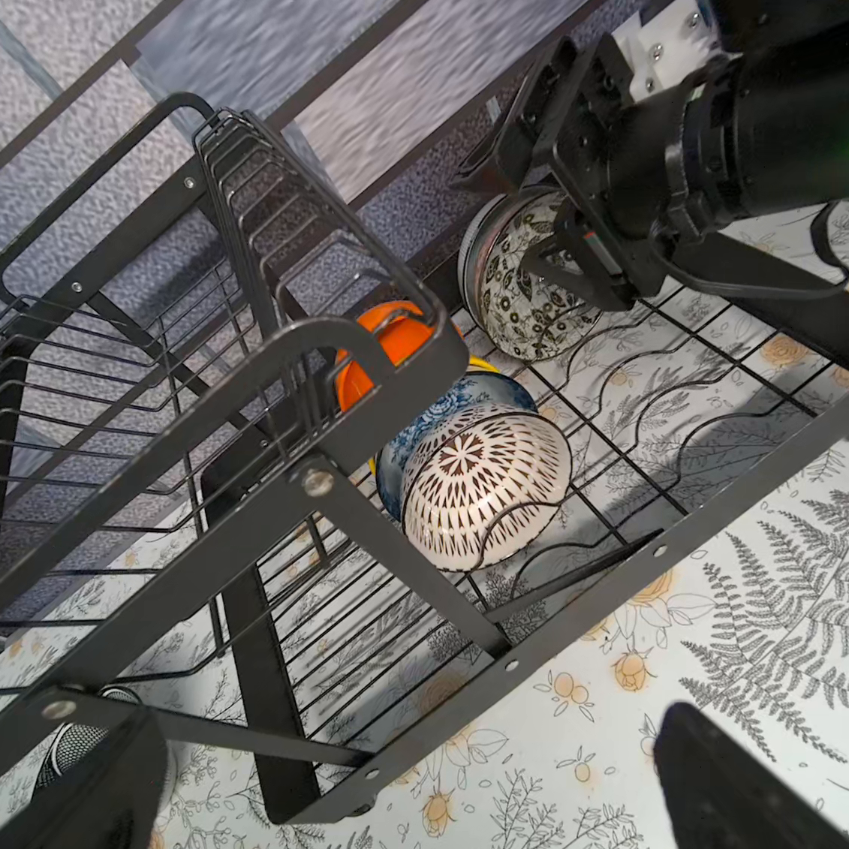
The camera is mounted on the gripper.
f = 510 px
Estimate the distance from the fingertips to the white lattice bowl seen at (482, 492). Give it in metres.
approximately 0.23 m
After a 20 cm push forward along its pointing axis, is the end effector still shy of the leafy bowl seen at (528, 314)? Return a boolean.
true
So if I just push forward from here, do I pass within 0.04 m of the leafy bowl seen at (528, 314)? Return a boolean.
false
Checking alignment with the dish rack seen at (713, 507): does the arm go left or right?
right
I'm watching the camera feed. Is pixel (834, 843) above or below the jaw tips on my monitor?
below
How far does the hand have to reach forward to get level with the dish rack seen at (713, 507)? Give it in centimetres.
approximately 16 cm
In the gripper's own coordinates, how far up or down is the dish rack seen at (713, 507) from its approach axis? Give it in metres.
down 0.06 m
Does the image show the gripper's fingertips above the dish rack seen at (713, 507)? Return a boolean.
false
